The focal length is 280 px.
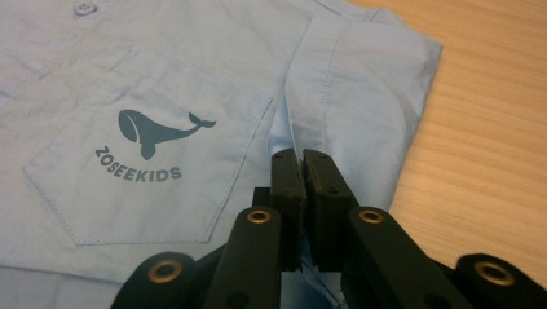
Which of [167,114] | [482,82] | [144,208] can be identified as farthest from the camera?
[482,82]

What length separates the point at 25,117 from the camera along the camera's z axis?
0.13m

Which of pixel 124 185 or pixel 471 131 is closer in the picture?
pixel 124 185

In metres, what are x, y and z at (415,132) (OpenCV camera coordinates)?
(0.070, -0.011, 0.138)

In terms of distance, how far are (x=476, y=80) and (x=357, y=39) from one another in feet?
0.26

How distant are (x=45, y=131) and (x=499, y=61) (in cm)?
26.1

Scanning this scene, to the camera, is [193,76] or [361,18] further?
[361,18]

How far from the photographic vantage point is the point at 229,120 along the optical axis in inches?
5.09

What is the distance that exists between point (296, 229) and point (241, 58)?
117 mm

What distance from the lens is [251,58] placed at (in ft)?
0.53

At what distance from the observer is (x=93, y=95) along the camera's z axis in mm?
135

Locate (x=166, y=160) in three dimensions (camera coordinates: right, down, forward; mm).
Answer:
(-47, 3, 122)

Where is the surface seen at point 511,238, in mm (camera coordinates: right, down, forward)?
(104, 37, 121)

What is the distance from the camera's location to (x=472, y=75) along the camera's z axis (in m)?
0.17

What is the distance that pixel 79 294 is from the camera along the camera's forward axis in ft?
0.25

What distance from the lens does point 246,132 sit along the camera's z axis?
12.6 cm

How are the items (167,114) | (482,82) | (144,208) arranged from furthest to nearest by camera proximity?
(482,82) → (167,114) → (144,208)

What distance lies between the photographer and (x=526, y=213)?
0.420ft

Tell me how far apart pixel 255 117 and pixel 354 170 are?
0.175 feet

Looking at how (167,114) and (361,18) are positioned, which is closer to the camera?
(167,114)

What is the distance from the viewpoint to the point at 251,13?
0.18 metres

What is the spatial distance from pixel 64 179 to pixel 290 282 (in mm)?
97

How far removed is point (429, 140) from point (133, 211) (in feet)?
0.47
